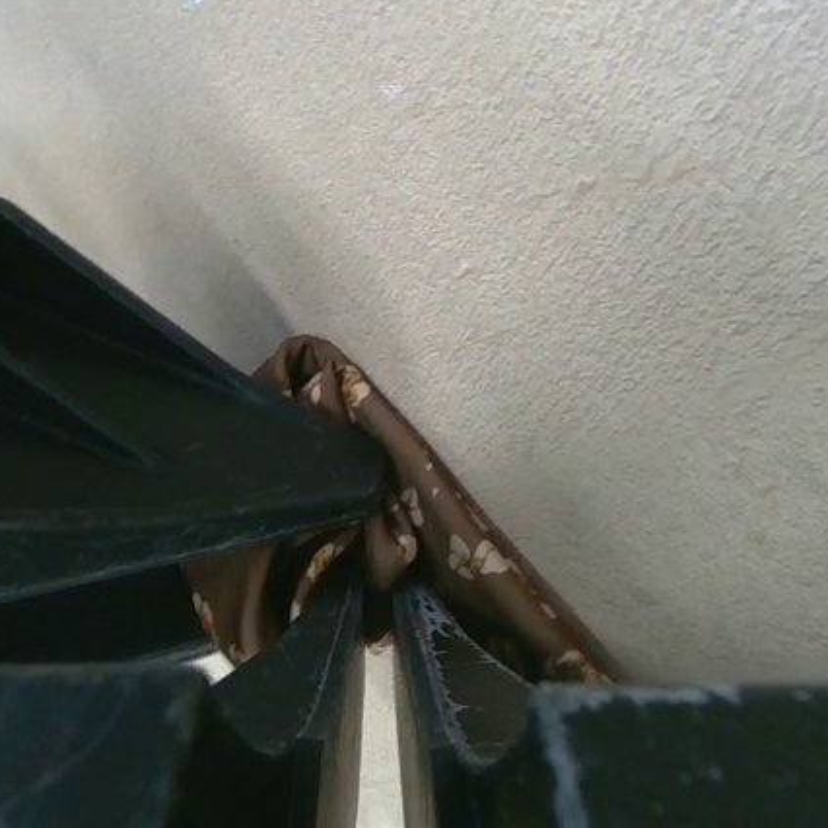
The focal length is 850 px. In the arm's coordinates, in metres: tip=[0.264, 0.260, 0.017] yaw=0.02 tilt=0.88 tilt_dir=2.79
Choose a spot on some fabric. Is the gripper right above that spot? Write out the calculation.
Fabric: at (428, 537)
Going straight down, the gripper lands at: (376, 580)
Gap right in the picture ≈ 0.009 m
Gap up in the picture ≈ 0.013 m
Picture right, in the arm's axes = (cos(yaw), sin(yaw)) = (cos(0.02), sin(0.02)) = (1.000, 0.020)
Picture up, in the arm's axes = (-sin(yaw), cos(yaw)) = (-0.020, 1.000)
Move = gap right × picture right + gap up × picture up = 0.009 × (1.000, 0.020) + 0.013 × (-0.020, 1.000) = (0.009, 0.013) m
Target = tip + move = (0.264, 0.260) + (0.009, 0.013) = (0.273, 0.273) m
Distance to move = √(0.009² + 0.013²) = 0.016 m
Lined up (within 0.02 m)? 0.016 < 0.02, so yes
